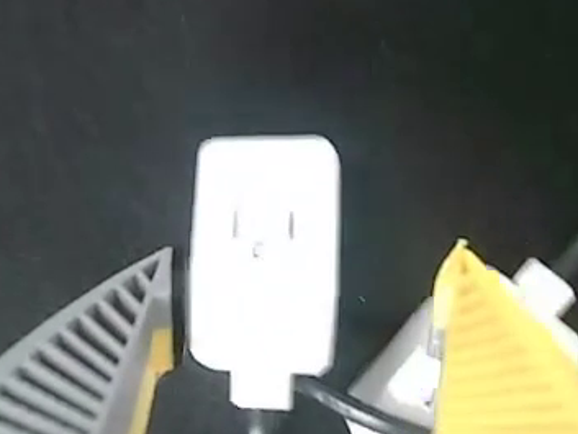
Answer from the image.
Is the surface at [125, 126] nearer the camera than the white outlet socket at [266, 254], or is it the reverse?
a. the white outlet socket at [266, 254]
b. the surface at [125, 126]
a
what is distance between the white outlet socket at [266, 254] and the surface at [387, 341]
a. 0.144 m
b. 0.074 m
b
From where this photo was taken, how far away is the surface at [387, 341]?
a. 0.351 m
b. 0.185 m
b
